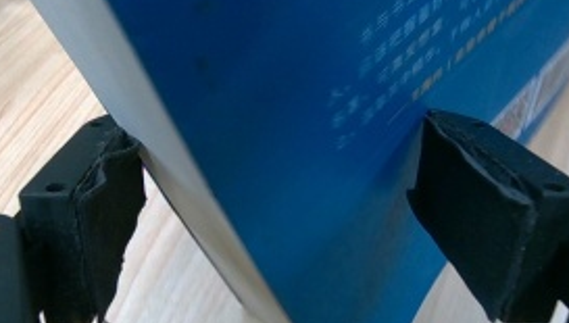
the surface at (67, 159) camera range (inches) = 3.1
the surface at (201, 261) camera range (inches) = 6.9
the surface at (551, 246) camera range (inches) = 2.8
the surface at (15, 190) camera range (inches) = 8.3
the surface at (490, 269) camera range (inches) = 3.2
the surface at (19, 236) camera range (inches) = 2.7
